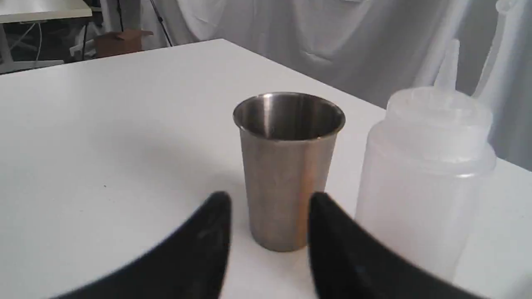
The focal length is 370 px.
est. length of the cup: 135 millimetres.
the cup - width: 72 millimetres.
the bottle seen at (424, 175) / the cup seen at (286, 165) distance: 101 millimetres.
